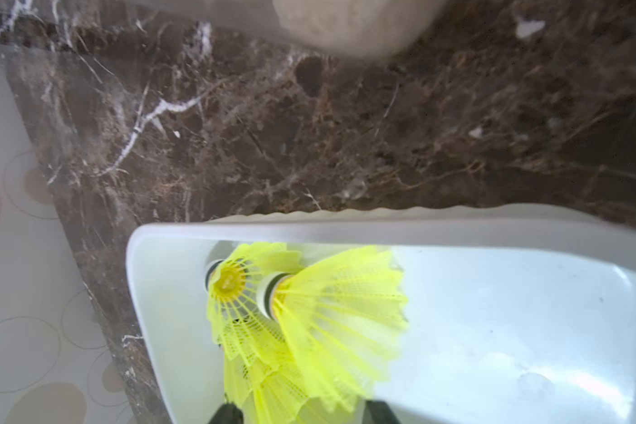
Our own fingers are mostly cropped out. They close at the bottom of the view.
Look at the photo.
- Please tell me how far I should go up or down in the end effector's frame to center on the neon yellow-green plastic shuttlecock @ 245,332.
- Shift 1.4in down.
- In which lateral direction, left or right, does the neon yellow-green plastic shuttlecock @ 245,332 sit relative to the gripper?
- I'm going with left.
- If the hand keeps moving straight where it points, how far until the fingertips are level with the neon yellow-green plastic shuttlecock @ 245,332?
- Roughly 3.0in.
